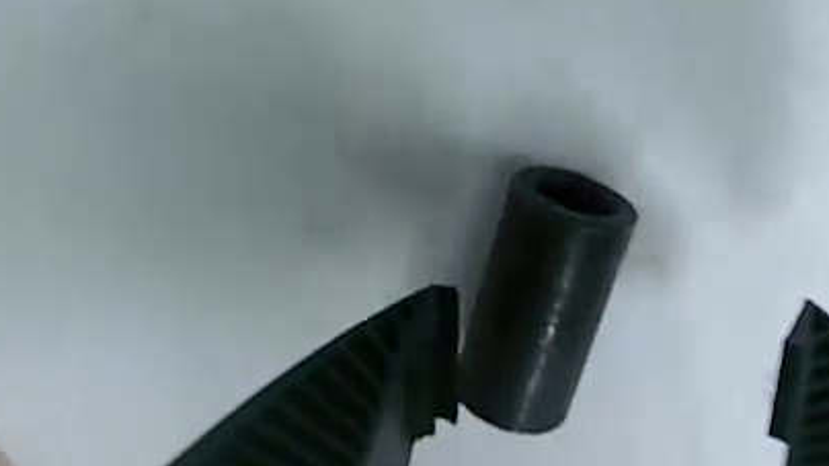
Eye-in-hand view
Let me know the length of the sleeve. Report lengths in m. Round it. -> 0.04 metres
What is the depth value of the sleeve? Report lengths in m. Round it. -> 0.12 metres
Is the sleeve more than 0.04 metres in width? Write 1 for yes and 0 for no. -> 0
